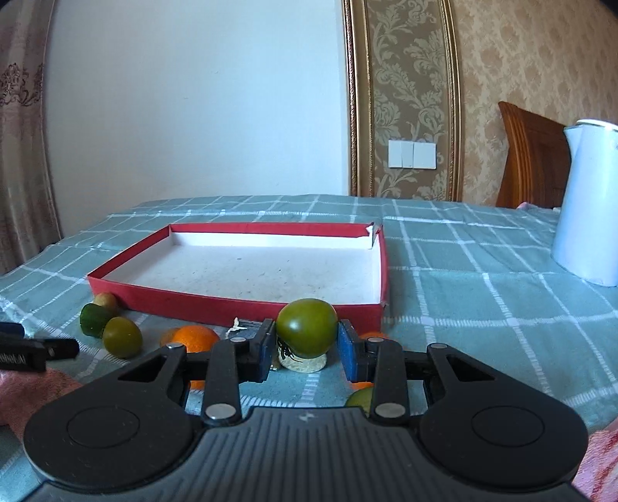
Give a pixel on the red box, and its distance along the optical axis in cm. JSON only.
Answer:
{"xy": [232, 305], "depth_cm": 21.9}

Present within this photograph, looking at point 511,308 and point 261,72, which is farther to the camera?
point 261,72

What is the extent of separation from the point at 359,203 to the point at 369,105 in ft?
1.256

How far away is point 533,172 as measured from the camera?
80.6 cm

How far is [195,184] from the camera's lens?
93.2 cm

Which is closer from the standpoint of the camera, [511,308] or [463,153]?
[511,308]

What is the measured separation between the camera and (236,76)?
2.605 feet

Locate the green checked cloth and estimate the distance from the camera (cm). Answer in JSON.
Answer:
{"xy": [483, 309], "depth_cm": 24.0}

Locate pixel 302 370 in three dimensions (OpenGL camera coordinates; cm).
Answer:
(-0.3, -7.7, -18.6)

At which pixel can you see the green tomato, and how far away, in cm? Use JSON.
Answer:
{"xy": [307, 327], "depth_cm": 13.3}

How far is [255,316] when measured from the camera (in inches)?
8.62

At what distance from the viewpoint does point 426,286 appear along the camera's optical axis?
0.942 feet

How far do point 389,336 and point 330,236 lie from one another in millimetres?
186

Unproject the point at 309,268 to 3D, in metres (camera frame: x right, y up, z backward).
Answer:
(0.004, -0.013, -0.334)

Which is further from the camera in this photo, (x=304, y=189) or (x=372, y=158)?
(x=304, y=189)

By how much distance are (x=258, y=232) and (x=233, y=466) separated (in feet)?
1.202

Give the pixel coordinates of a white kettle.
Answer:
(591,200)

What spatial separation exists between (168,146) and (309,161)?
0.500 meters

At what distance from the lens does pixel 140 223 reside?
57.1cm

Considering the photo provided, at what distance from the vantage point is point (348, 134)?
0.814 meters

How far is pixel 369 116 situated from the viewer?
789 millimetres
